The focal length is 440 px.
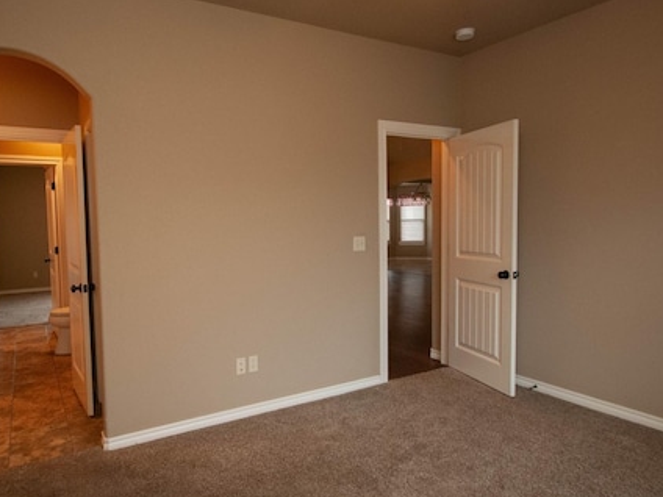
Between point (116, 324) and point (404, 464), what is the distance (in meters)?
1.82

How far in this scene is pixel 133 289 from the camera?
249cm

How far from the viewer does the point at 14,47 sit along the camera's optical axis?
82.9 inches

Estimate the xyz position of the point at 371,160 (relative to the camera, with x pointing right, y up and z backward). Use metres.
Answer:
(0.28, 0.69, -3.53)

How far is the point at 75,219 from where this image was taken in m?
2.78

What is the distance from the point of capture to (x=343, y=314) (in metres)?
3.44

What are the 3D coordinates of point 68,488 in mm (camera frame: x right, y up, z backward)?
(-1355, -1235, -2053)

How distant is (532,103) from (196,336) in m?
3.04

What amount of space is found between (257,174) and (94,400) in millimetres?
2039

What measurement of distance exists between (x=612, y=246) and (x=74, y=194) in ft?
12.0

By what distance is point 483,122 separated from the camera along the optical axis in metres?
3.94

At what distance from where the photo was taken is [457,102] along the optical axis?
4093 mm

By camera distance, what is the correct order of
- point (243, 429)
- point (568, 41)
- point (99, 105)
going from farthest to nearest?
1. point (568, 41)
2. point (243, 429)
3. point (99, 105)

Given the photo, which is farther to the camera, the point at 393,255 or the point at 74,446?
the point at 393,255

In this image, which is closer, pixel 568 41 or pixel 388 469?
pixel 388 469

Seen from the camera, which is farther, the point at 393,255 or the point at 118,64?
the point at 393,255

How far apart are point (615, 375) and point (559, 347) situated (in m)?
0.38

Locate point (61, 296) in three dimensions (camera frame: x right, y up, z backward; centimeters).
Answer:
(-325, -57, -483)

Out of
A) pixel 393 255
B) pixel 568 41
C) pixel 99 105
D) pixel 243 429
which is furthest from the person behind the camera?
pixel 393 255

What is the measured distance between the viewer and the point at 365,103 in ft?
11.5

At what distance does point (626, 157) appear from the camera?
3.19 metres

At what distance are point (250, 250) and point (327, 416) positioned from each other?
126 cm

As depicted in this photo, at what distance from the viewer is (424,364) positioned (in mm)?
4170
